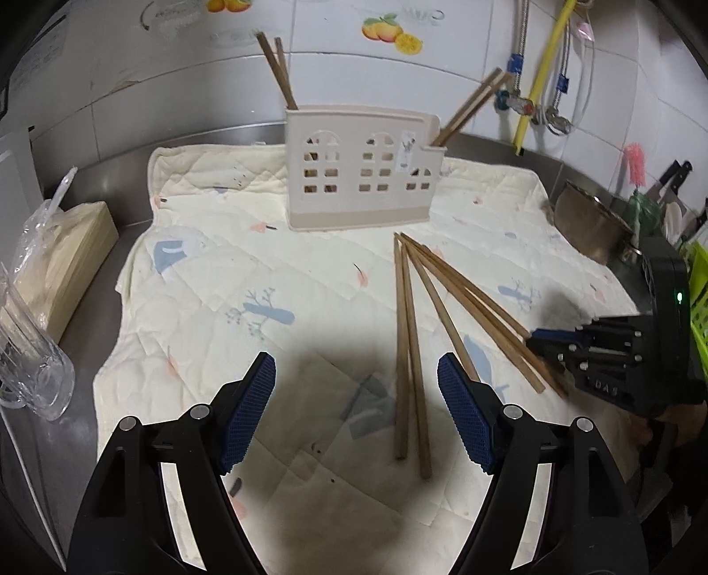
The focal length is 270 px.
Measured from the camera, the spot at (489, 211) is 42.1 cm away.
Seen from the camera, the spot at (436, 196) lies at a depth of 42.3 cm.
Seen from the camera, the spot at (358, 454) lies at a depth of 14.3 cm.
The spot at (241, 372) appears at a camera distance of 17.5 cm.
The camera sees the spot at (298, 315) at a depth of 22.0 cm.
